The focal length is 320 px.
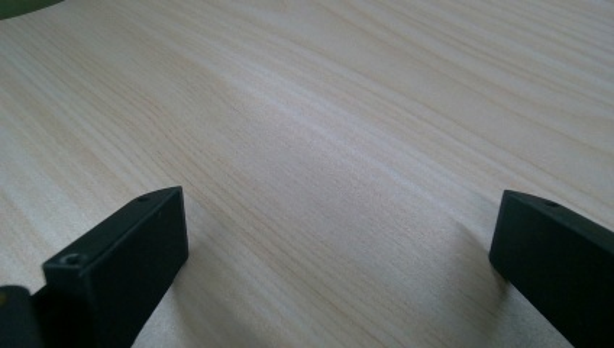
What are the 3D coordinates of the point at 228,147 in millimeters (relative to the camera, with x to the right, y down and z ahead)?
(-30, -11, 122)

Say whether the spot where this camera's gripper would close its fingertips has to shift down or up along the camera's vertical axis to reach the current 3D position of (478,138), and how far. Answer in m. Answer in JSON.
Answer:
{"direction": "up", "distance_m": 0.023}

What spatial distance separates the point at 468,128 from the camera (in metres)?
0.126

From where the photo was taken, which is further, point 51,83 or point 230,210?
point 51,83

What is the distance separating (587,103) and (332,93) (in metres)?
0.108

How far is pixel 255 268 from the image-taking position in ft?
0.335

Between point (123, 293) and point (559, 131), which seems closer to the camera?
point (123, 293)

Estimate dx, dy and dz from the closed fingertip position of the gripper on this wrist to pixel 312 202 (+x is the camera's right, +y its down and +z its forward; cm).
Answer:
(-0.7, 0.1, 0.0)

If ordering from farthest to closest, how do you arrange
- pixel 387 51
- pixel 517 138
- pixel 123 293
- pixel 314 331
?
pixel 387 51 > pixel 517 138 > pixel 314 331 > pixel 123 293

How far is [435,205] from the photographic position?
112 mm

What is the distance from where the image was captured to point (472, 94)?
134 millimetres

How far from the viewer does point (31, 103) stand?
13.2cm

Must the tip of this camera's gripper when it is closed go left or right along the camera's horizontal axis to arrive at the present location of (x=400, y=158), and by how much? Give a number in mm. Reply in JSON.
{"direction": "right", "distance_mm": 27}

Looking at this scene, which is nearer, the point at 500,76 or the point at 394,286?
the point at 394,286

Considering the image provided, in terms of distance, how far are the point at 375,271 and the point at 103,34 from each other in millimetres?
163

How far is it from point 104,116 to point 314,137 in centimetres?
8.7

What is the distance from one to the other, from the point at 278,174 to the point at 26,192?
9.2cm

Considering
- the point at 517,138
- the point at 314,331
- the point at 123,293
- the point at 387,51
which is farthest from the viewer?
the point at 387,51

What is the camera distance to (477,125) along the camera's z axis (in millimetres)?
127

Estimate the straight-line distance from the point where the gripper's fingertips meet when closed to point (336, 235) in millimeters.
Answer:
13

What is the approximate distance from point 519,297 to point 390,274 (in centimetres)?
4.0

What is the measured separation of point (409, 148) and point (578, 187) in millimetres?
63

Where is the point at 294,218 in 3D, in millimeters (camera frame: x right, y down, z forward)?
(-4, 15, 110)

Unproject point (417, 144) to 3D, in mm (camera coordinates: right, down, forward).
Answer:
(44, -12, 123)

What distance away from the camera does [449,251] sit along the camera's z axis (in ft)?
0.343

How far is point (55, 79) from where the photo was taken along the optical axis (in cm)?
13.8

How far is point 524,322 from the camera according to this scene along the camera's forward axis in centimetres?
9.5
